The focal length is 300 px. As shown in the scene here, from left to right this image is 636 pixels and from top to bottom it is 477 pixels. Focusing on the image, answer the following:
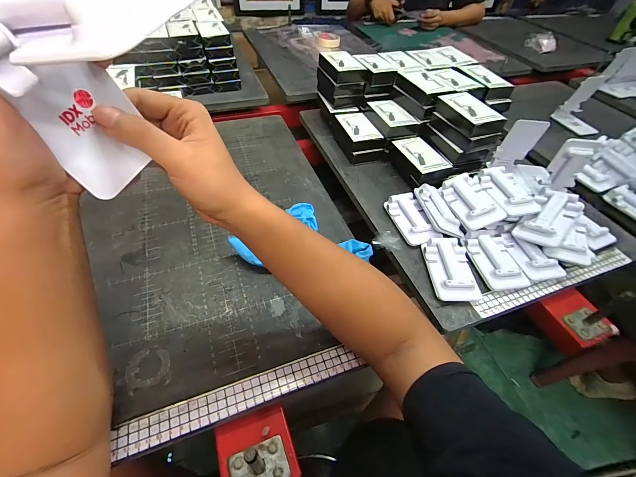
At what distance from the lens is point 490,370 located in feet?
3.867

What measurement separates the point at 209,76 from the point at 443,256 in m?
0.744

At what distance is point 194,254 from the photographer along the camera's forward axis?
0.469 m

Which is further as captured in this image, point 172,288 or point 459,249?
point 459,249

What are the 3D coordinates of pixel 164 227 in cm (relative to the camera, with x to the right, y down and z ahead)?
(-25.7, -1.9, 50.1)

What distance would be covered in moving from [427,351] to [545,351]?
1.208 metres

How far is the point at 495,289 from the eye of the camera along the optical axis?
1.475 feet

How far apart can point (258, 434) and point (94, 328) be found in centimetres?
20.8

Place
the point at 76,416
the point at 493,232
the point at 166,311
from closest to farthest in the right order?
the point at 76,416
the point at 166,311
the point at 493,232

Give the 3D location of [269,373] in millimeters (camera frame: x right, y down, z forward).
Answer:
(-59, 163, 360)

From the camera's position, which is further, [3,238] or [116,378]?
[116,378]

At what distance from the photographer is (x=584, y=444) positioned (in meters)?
1.034

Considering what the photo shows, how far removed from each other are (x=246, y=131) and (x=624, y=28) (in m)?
1.808

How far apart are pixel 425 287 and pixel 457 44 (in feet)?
3.914

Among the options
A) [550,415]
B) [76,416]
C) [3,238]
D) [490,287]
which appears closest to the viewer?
[3,238]

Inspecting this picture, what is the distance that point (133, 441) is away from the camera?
0.309 meters

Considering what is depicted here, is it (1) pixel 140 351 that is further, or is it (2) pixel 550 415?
(2) pixel 550 415

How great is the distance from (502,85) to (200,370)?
76.4 cm

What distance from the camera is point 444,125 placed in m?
0.573

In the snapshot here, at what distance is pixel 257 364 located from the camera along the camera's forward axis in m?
0.366

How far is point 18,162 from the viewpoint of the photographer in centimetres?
15.2

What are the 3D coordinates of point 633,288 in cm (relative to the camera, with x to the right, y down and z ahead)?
(87.9, 14.1, 83.6)

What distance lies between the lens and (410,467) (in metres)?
0.489
